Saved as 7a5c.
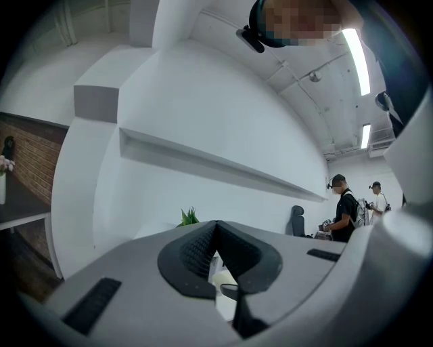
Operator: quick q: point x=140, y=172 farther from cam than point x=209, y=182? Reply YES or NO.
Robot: NO.
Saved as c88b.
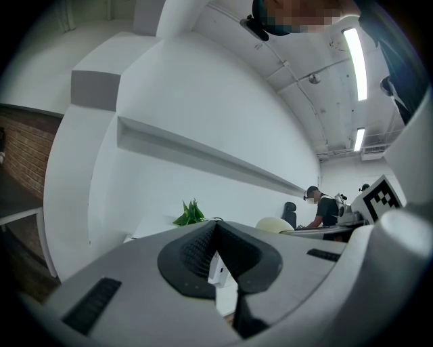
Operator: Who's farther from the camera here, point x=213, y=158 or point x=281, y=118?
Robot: Point x=281, y=118.
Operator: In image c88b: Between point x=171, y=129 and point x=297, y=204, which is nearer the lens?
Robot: Point x=171, y=129.
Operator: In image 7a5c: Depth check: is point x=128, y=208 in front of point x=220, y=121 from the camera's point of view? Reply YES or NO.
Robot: YES.
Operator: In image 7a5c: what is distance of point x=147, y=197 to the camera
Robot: Approx. 60.9 centimeters.
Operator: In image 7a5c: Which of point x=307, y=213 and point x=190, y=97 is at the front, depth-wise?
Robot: Point x=190, y=97.
